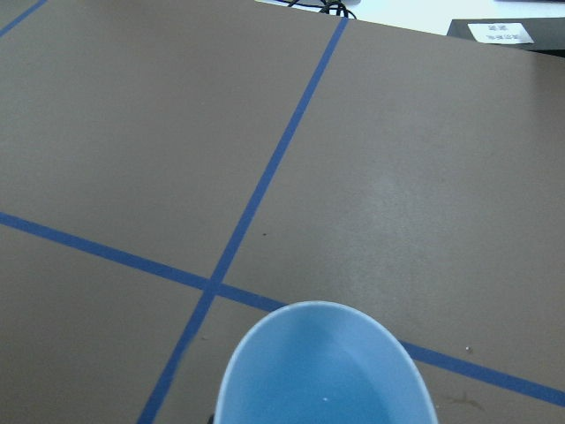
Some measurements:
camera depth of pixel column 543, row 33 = 571mm
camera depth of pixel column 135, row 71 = 465mm
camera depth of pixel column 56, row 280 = 316mm
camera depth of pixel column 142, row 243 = 335mm
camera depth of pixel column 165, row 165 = 383mm
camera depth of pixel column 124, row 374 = 276mm
